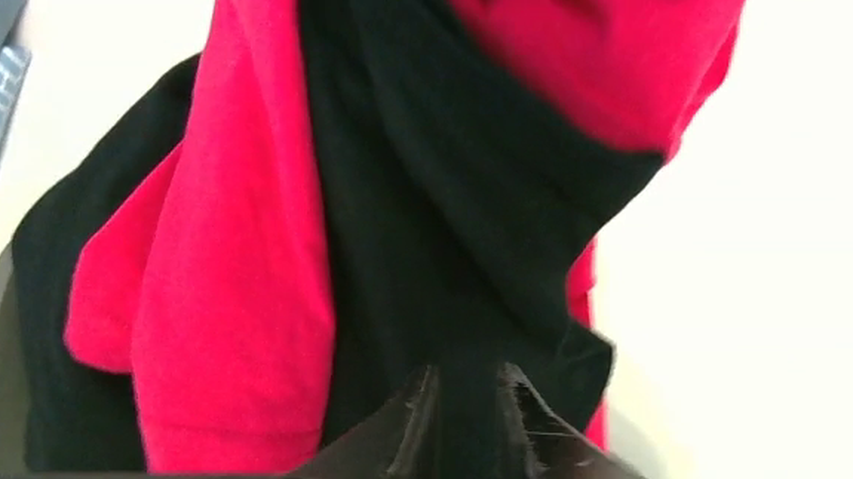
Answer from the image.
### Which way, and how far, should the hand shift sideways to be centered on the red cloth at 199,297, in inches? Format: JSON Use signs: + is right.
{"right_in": -3.2}

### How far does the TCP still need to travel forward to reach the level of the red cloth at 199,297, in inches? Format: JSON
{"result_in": 1.2}

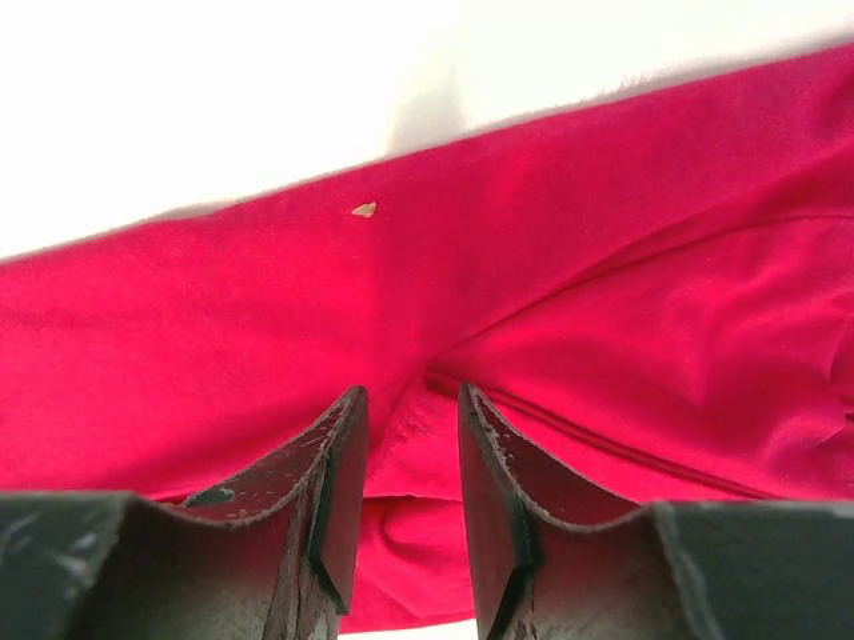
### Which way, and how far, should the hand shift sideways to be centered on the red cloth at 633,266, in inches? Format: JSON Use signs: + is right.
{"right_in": 2.6}

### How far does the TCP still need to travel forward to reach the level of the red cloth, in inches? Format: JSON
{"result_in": 1.3}

